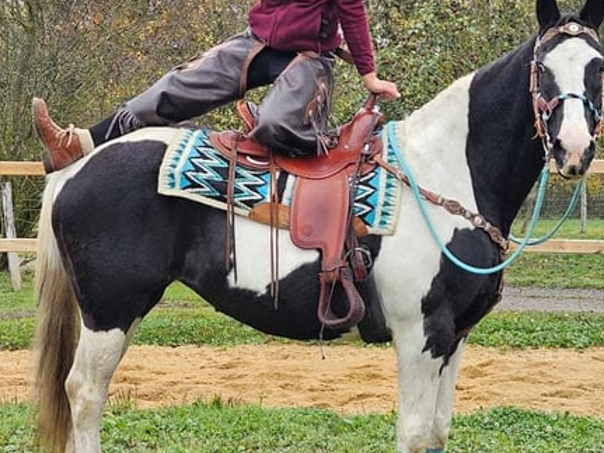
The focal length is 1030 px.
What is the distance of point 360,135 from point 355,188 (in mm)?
295

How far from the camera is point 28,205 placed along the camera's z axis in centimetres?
1467

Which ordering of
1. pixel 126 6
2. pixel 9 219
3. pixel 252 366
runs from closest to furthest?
pixel 252 366, pixel 9 219, pixel 126 6

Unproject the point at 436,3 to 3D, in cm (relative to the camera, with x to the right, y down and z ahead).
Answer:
(206, -342, 1563)

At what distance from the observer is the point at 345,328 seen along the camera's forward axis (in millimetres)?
4252

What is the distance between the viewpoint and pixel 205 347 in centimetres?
922

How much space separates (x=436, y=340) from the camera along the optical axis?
162 inches

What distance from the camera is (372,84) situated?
4.40 meters

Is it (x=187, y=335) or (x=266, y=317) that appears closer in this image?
(x=266, y=317)

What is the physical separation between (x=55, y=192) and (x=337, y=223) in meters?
1.29

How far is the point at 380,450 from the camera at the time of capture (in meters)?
5.51

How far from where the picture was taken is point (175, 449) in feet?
18.3

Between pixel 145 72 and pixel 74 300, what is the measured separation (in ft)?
36.8

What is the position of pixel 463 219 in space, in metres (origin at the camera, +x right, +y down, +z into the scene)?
(0.66, -0.03, 4.19)

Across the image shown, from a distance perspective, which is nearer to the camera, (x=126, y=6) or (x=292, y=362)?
(x=292, y=362)

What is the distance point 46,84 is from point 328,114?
36.2 ft

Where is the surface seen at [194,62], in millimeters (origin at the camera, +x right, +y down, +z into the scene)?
(-489, -745, 4685)

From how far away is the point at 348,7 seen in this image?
4367mm

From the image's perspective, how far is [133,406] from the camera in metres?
6.80

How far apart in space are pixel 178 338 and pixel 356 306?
18.3 feet

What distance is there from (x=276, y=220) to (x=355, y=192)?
1.14ft

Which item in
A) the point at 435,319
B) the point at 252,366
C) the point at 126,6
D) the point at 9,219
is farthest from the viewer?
the point at 126,6

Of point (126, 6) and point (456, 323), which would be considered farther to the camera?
point (126, 6)
